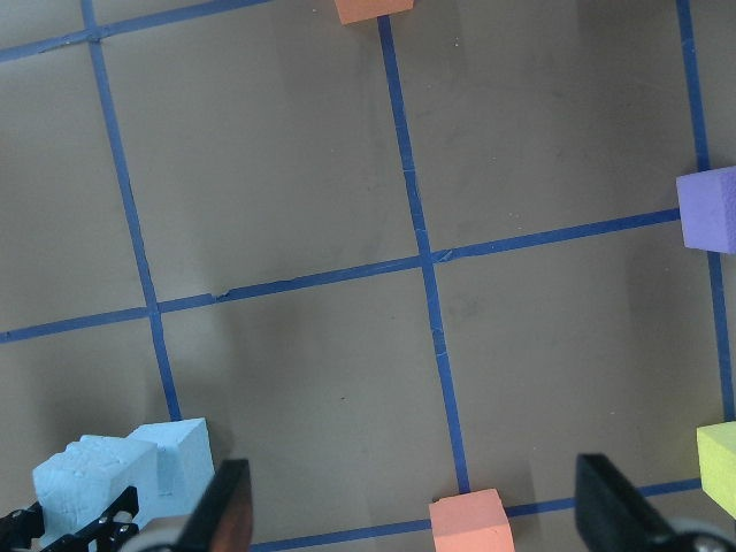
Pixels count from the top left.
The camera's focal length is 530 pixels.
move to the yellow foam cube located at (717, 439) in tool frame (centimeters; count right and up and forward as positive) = (27, -11, 27)
